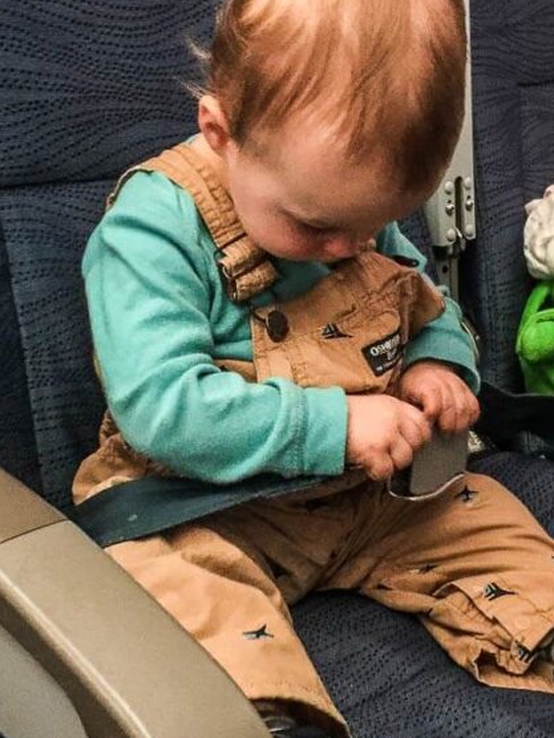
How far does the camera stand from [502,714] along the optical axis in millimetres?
882

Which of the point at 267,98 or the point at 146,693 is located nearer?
the point at 146,693

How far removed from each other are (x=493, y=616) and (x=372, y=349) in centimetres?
25

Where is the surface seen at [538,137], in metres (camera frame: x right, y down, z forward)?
(0.33, -0.29, 1.46)

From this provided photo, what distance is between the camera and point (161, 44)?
3.69ft

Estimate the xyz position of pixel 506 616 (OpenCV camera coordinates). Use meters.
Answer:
(0.19, 0.20, 0.95)

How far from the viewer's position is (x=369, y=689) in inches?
36.5

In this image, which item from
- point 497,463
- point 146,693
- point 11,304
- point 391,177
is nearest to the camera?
point 146,693

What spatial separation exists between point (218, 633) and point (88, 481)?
24cm

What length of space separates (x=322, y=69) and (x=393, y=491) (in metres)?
0.38

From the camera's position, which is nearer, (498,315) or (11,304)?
(11,304)

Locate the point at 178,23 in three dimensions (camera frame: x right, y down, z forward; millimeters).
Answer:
(-93, -328, 1134)

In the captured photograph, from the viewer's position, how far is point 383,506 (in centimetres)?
106

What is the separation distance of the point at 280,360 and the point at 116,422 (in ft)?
0.48

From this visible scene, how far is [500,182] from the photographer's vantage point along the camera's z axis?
139cm

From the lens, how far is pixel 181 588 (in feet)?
2.91

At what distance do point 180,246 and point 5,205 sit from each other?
0.18 m

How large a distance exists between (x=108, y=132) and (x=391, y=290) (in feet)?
0.97

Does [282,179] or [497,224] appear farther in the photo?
[497,224]

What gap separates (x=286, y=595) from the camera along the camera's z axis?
3.34 feet

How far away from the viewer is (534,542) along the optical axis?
1.05 meters

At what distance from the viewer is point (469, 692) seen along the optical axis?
92 centimetres

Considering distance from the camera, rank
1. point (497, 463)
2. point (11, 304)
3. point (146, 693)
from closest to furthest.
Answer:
point (146, 693)
point (11, 304)
point (497, 463)
